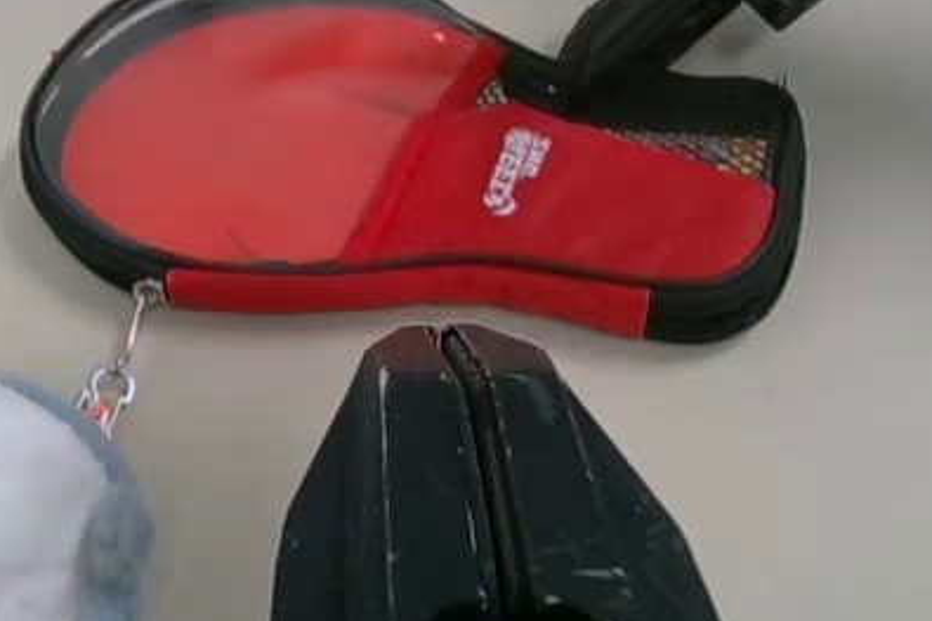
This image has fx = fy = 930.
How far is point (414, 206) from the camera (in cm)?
30.1
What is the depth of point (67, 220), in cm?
30.7
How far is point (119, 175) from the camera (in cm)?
32.7
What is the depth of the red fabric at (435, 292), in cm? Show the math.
True size ≈ 14.3 cm
Opposite edges: (168, 276), (646, 306)
Size in pixels = √((646 − 168)² + (306 − 276)²) = 479 px
Depth = focal length × true size ÷ size in pixels = 930 × 14.3 ÷ 479 = 27.8 cm
